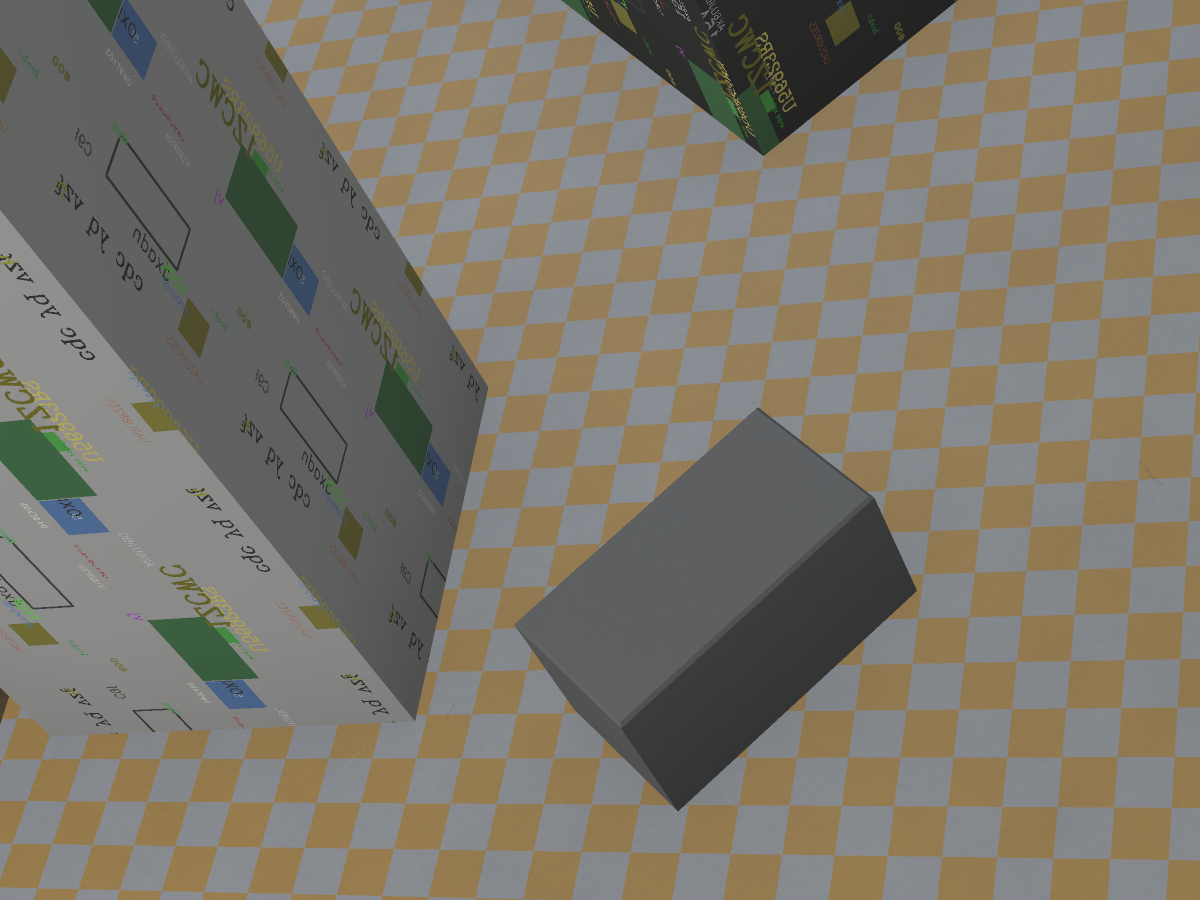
<question>How long is the block seen at (719, 606), as best you can tell? Report lengths in m.</question>
<answer>Roughly 0.057 meters</answer>
<question>Please work out how wide the block seen at (719, 606) is. Report lengths in m.</question>
<answer>Roughly 0.039 meters</answer>
